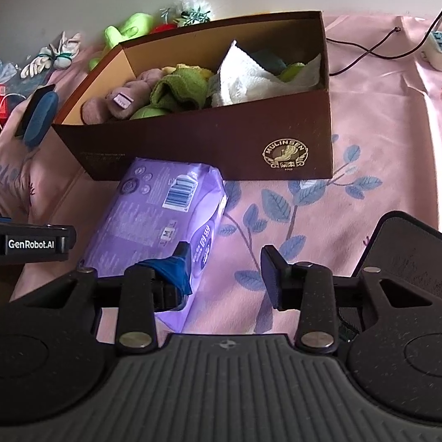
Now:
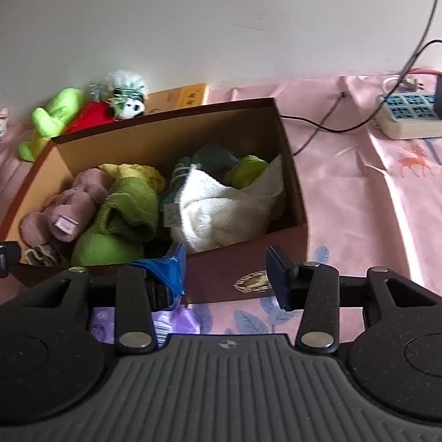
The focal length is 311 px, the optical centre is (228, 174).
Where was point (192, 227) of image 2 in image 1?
[229, 95]
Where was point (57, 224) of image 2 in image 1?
[115, 99]
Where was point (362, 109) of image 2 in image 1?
[412, 42]
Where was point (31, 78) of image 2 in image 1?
[104, 5]
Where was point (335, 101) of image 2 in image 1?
[387, 33]
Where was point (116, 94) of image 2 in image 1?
[184, 15]
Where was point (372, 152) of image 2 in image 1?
[416, 76]
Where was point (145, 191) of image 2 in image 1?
[197, 79]
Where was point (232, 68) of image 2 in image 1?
[294, 0]
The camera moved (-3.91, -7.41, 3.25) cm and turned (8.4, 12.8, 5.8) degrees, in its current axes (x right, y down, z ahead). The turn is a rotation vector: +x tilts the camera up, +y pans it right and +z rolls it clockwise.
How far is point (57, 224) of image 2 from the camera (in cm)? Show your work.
Match in image 1: (115, 99)
Lens distortion: too large to triangulate
Estimated depth ~ 28.3 cm
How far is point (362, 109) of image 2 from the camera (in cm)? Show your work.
Match in image 1: (412, 42)
Lens distortion: too large to triangulate
Estimated depth ~ 50.3 cm
